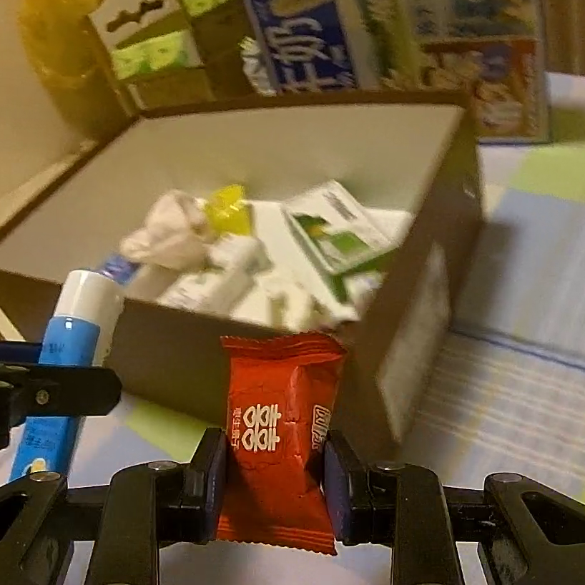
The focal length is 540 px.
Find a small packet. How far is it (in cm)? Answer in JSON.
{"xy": [284, 380], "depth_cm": 14.0}
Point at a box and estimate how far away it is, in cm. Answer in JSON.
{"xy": [431, 5], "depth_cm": 41.1}
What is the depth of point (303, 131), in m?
0.447
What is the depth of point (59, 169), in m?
1.662
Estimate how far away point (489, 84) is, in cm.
45.1
